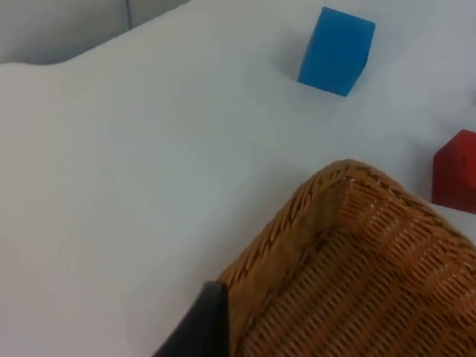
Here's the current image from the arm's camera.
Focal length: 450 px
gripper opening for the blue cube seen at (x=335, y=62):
5.1 centimeters
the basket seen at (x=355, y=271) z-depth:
35.8 centimeters
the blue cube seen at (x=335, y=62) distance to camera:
39.6 centimeters
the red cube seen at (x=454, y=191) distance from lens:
37.1 centimeters
